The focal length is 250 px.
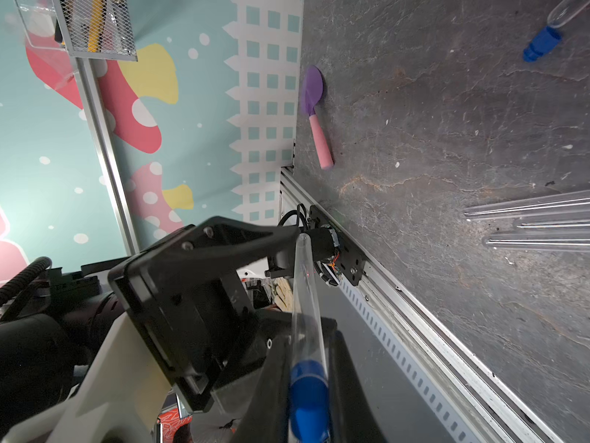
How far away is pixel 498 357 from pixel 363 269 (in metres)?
0.22

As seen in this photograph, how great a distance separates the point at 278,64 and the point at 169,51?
24.3cm

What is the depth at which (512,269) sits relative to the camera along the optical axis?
0.765 feet

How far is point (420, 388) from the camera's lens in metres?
0.37

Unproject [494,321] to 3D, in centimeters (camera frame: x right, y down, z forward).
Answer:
(21.3, 9.8, 25.6)

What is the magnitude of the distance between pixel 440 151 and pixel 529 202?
100 millimetres

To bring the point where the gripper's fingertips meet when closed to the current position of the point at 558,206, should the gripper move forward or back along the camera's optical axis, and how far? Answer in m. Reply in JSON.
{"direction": "forward", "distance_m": 0.099}

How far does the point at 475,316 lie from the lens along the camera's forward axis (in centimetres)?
27.5

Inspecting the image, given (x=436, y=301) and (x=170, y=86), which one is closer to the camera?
(x=436, y=301)

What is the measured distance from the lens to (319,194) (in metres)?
0.56

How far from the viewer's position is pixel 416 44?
0.951 feet

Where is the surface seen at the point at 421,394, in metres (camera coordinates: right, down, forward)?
(0.189, 0.239, 0.367)

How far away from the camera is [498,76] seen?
0.22m

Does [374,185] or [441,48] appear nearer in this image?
[441,48]

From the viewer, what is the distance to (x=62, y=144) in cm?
52.3

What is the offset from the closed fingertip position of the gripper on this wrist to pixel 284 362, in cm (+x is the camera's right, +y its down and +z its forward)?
(-0.8, -0.6, -1.6)

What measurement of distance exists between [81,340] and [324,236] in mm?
384

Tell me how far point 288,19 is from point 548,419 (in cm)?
75.9

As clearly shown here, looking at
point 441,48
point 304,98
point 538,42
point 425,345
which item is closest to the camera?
point 538,42

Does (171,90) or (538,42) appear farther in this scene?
(171,90)

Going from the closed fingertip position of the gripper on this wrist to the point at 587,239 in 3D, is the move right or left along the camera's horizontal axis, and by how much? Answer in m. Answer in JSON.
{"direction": "right", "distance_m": 0.224}

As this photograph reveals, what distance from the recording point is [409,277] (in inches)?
13.96

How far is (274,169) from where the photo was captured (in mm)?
744

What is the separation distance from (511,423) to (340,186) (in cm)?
37.5

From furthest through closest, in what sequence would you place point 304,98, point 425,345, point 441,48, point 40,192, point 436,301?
point 40,192
point 304,98
point 425,345
point 436,301
point 441,48

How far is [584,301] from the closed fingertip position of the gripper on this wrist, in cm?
24.8

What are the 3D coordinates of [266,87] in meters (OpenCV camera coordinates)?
(-0.071, -0.321, 0.631)
